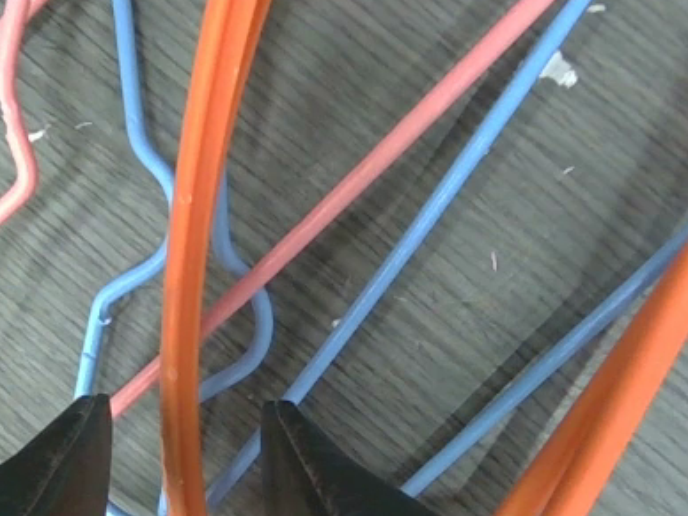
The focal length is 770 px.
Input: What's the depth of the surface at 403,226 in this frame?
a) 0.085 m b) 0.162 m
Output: b)
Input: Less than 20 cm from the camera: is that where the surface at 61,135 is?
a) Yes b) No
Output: a)
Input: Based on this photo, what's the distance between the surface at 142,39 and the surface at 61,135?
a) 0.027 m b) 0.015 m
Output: a)
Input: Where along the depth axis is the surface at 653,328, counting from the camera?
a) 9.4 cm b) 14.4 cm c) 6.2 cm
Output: b)
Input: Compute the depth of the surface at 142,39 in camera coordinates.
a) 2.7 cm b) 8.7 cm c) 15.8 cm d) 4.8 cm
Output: c)
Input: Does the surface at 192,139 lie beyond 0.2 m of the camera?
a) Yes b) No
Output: b)
